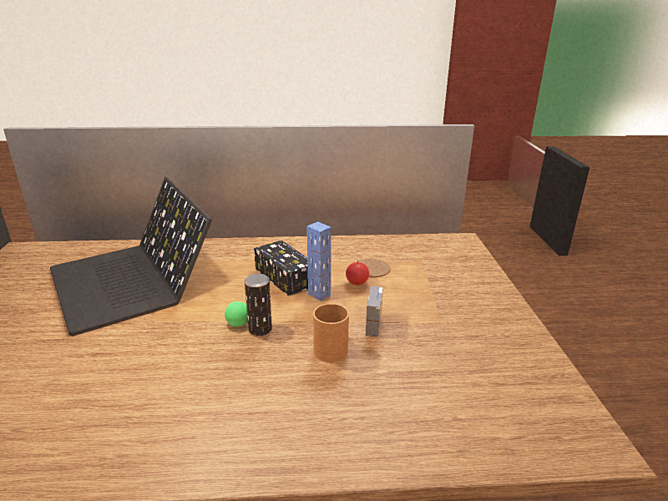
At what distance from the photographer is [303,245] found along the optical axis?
4.897 ft

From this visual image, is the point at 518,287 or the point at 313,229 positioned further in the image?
the point at 518,287

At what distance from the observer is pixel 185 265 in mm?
1198

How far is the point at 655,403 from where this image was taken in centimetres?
195.6

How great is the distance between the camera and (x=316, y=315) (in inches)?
40.42

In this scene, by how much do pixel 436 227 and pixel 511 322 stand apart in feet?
2.181

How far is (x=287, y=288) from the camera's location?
1230mm

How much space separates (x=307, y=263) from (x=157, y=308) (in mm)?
372

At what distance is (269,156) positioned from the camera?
5.270ft

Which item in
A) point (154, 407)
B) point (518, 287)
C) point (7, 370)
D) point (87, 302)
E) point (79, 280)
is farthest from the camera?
point (518, 287)

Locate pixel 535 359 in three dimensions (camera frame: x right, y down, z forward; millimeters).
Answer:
(420, 227, 1030)

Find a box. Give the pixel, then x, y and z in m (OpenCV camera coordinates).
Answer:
(282,266), at (-0.129, 0.041, 1.239)

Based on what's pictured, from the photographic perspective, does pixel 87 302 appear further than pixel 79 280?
No

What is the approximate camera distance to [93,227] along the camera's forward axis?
1.680 m

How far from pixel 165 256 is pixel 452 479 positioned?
88.7 cm

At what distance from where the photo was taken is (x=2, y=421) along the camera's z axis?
87.0cm

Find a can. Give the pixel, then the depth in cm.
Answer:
[258,304], 105.1 cm

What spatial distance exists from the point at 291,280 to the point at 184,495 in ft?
1.897

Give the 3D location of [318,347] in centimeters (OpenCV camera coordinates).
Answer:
(-3.2, 19.9, 101.3)
